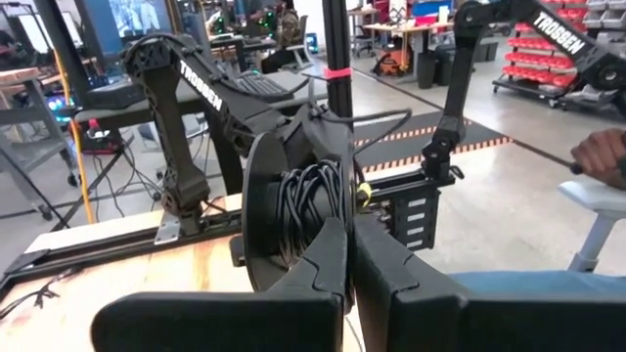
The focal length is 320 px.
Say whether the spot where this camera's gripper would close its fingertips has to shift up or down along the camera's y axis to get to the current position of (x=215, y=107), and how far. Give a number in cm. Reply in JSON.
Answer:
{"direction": "up", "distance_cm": 11.8}

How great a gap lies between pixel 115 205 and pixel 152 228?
6.234 feet

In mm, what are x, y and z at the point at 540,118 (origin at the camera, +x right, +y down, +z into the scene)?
(2057, -551, 2871)

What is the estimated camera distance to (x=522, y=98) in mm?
3400

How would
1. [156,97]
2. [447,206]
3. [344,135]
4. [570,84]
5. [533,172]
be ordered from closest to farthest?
[344,135] → [156,97] → [447,206] → [533,172] → [570,84]

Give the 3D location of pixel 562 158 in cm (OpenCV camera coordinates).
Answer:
(175.6, -14.3, 222.6)

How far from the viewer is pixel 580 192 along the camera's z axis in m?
0.706

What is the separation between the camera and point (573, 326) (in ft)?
0.115

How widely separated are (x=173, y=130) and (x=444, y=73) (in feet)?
13.717

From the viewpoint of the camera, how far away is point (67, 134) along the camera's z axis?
9.154ft

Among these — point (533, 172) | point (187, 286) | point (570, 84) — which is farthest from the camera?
point (570, 84)

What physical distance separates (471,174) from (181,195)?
211.3 centimetres

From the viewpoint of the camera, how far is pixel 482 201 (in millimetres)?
1950

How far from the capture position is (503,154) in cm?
245.3

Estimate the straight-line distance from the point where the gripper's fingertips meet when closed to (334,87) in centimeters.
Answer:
55.9

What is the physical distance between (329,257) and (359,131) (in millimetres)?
3033

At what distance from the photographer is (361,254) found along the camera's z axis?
0.271ft

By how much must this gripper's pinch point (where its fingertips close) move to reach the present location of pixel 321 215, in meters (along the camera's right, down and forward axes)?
(-0.008, -0.005, 0.016)

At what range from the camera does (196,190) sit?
66.3 cm

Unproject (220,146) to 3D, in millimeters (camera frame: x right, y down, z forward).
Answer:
(-323, -112, 1079)

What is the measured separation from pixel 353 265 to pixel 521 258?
1.785 m

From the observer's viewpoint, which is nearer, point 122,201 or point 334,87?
point 334,87

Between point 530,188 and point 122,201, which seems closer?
point 530,188

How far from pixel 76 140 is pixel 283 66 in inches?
110.93

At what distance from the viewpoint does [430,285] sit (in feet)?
0.203

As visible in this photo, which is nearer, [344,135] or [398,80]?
[344,135]

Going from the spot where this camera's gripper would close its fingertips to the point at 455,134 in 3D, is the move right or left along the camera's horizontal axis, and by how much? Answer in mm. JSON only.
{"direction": "right", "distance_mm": 306}
